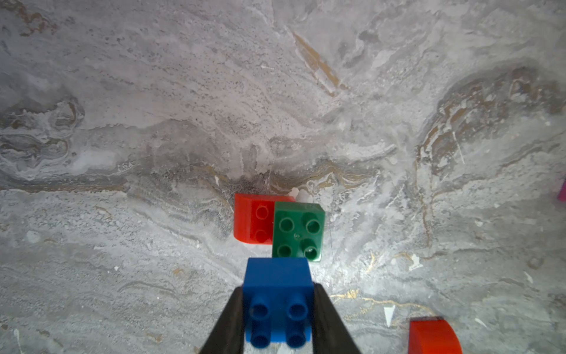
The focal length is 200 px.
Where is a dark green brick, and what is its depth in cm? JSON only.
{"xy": [298, 231], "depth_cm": 12.4}
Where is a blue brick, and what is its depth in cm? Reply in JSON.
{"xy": [277, 318], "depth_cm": 8.3}
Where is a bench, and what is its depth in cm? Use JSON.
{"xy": [153, 122], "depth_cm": 15.0}
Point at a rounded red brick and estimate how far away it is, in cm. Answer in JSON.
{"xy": [252, 220], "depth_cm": 13.8}
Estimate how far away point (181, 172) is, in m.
0.15
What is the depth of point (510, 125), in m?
0.15
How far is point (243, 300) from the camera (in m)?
0.08
